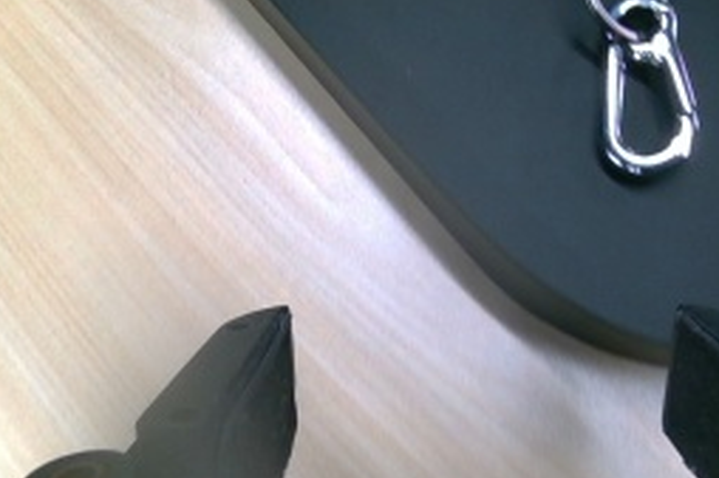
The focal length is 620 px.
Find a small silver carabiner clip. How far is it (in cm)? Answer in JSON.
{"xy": [638, 49], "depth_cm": 16.0}
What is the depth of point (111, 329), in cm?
16.1
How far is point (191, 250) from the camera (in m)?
0.16
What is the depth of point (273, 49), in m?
0.17
